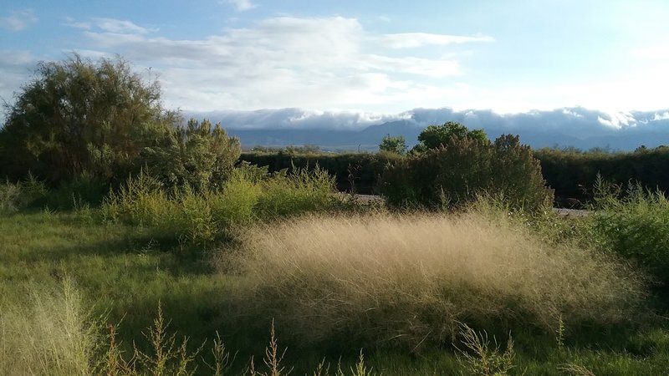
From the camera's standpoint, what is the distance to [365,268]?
17.7 ft

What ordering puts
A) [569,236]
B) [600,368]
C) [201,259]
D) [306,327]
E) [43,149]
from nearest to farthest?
[600,368]
[306,327]
[569,236]
[201,259]
[43,149]

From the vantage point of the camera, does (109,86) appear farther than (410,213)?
Yes

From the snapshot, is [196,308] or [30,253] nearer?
[196,308]

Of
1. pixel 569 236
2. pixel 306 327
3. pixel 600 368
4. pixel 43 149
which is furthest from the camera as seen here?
pixel 43 149

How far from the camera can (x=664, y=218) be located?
265 inches

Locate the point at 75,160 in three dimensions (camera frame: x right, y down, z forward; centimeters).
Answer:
(-878, -95, 1897)

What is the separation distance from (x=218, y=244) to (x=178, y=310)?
3.69 m

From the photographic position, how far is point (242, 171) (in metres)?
14.1

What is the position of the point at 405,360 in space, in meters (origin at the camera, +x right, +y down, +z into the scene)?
(0.58, 1.41, 4.56)

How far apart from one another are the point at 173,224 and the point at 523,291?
742 centimetres

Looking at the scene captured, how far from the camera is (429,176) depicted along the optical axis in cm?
1051

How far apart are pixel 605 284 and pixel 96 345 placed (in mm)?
4649

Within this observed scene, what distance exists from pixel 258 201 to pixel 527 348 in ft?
24.8

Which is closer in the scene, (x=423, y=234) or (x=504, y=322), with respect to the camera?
(x=504, y=322)

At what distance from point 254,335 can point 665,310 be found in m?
4.20

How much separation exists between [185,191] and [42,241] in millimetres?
4077

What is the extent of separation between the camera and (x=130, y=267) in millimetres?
8039

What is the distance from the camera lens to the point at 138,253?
9156 millimetres

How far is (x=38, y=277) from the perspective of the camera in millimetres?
7340

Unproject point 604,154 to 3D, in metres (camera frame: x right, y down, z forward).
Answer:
(11.03, -1.35, 22.88)

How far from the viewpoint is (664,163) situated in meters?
20.4

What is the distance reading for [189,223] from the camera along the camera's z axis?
10.3m
